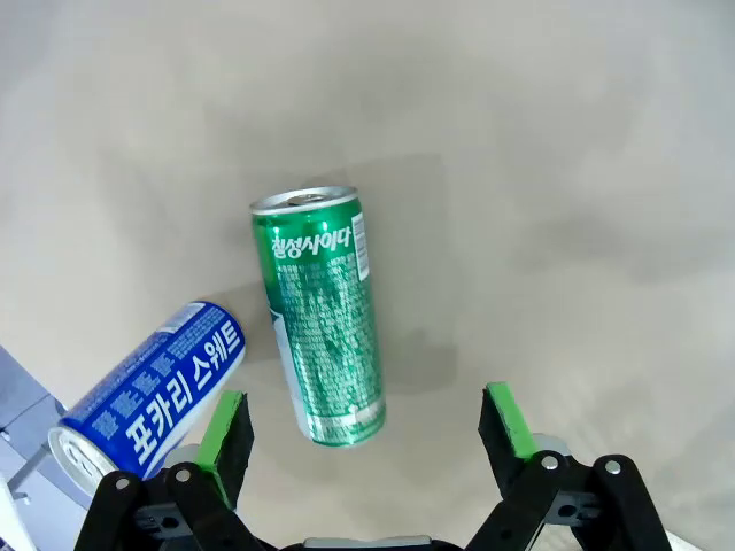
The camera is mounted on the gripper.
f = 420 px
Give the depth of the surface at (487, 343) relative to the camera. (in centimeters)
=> About 22.6 cm.
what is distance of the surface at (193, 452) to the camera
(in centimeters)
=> About 10.1 cm.
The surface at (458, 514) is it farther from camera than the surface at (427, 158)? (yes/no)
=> Yes.
